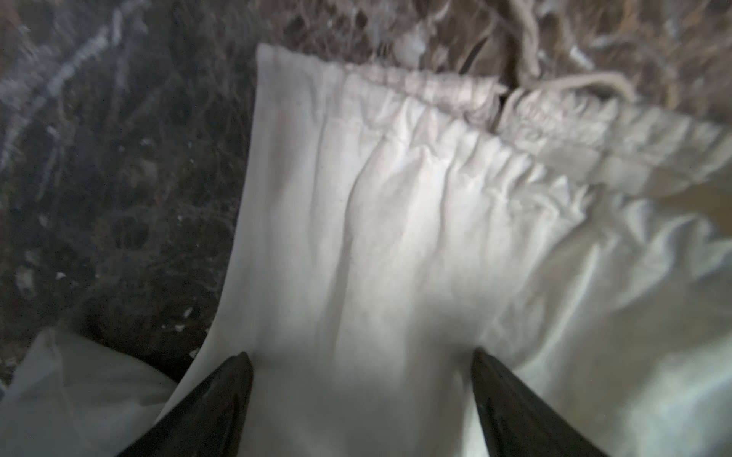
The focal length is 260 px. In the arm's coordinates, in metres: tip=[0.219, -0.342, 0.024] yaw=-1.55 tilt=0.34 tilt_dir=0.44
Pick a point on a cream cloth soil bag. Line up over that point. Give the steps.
Cream cloth soil bag: pixel (418, 246)
Going straight down, the gripper lands at: (360, 364)
Offset right in the picture ~ 0.020 m
Offset up in the picture ~ 0.042 m
Picture right, in the arm's axes = (cos(yaw), sin(yaw)) = (cos(-1.55), sin(-1.55)) = (0.021, -1.000)
Picture up, in the arm's axes = (-sin(yaw), cos(yaw)) = (1.000, 0.021)
Move = offset right * picture right + offset up * picture up = 0.020 * (0.021, -1.000) + 0.042 * (1.000, 0.021) = (0.042, -0.019) m
New position = tip + move = (0.219, -0.342) + (0.042, -0.019) = (0.261, -0.361) m
Length of the move = sqrt(0.042**2 + (-0.019)**2) = 0.046 m
Lined up before moving (within 0.02 m)? 0.046 >= 0.02, so no
